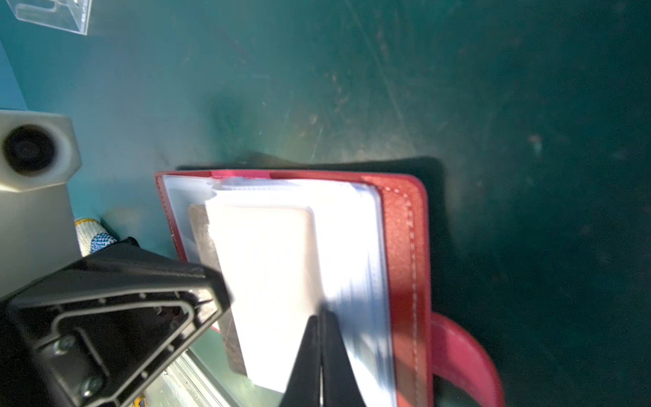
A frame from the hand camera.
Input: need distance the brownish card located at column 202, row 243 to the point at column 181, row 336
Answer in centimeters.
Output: 3.9 centimeters
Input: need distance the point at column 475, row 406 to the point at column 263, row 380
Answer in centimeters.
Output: 9.1 centimeters
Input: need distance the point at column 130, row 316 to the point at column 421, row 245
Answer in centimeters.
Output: 13.2 centimeters
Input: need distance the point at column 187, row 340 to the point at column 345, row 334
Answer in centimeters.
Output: 7.1 centimeters
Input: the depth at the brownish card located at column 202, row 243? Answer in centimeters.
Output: 12.1 centimeters
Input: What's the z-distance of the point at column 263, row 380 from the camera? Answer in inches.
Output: 4.9 inches
